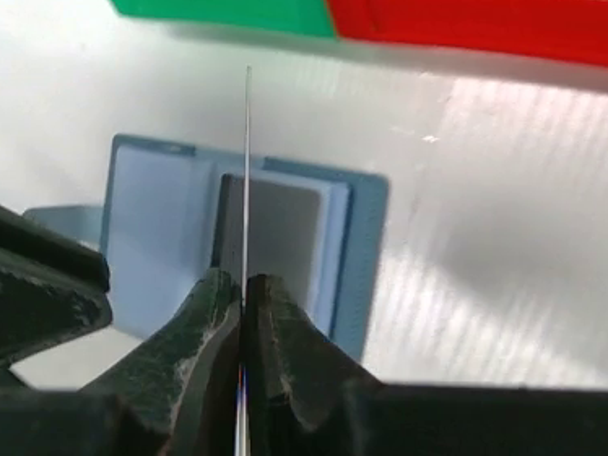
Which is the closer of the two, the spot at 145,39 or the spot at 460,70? The spot at 460,70.
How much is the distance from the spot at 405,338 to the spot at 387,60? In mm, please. 108 millimeters.
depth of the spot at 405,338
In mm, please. 250 millimeters.
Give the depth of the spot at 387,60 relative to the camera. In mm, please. 250 millimeters.
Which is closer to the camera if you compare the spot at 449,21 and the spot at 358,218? The spot at 449,21.
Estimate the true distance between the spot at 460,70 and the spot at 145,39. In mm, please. 168 millimeters.
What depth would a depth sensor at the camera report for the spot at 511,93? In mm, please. 226 millimeters.
